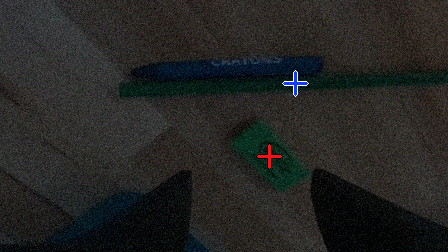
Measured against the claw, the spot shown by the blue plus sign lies right.
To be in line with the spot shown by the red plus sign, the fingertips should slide 0.5in right.
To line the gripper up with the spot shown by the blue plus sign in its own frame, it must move 1.1in up.
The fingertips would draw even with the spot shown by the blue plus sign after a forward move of 1.8in.
